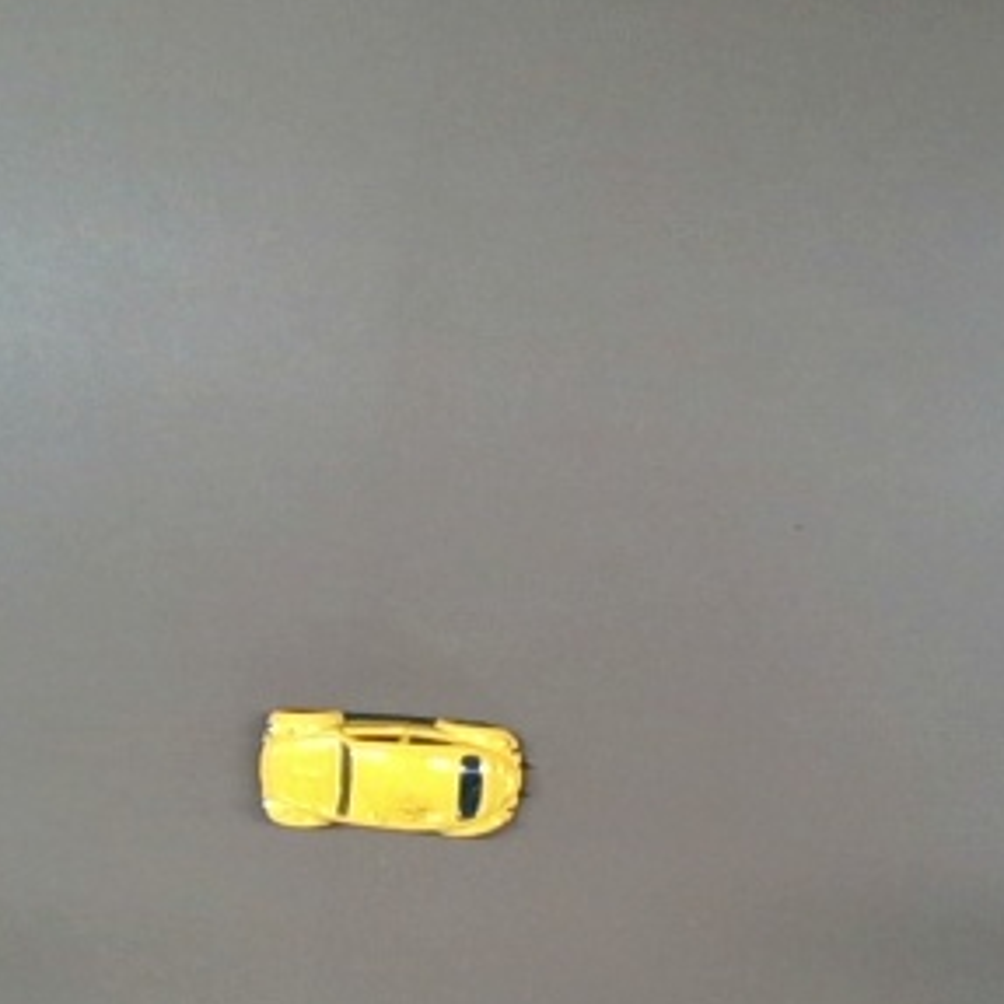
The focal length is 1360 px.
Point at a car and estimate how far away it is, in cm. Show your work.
Pixel: (390, 781)
Edges: (257, 766), (525, 782)
Size in the image = √((525 − 257)² + (782 − 766)²) = 268 px
Physical size ≈ 10.8 cm
Depth = focal length × physical size / size in the image = 1360 × 10.8 / 268 = 54.8 cm
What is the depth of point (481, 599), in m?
0.559
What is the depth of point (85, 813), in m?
0.576
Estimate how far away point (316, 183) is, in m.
0.541
